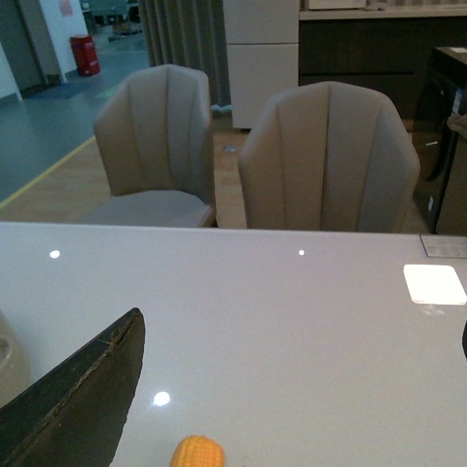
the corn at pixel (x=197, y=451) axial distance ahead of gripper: 5 in.
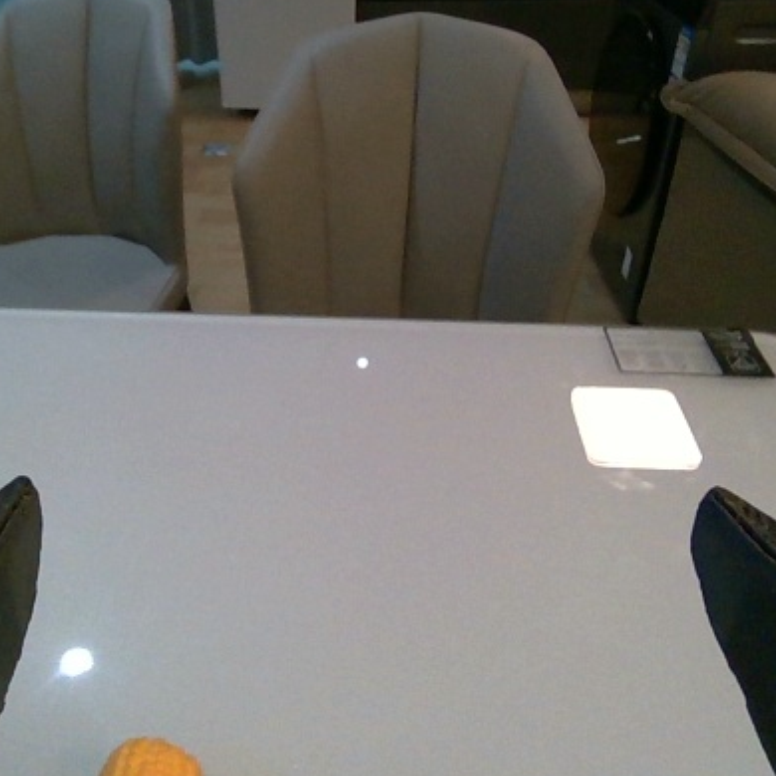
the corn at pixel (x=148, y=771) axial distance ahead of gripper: 5 in.
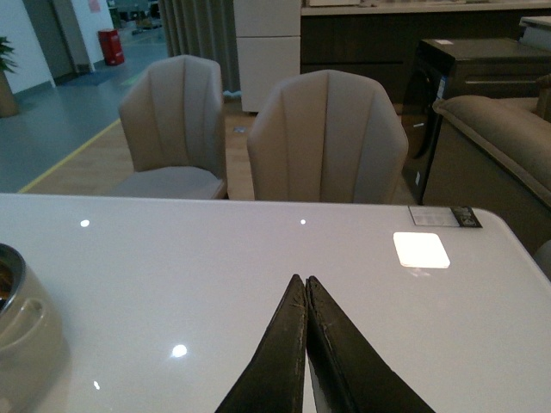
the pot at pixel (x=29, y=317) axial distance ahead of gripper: 8 in.
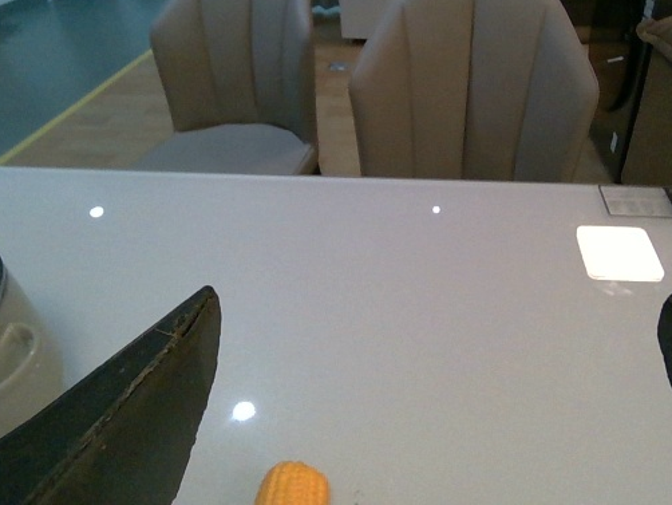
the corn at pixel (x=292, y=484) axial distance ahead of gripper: 5 in.
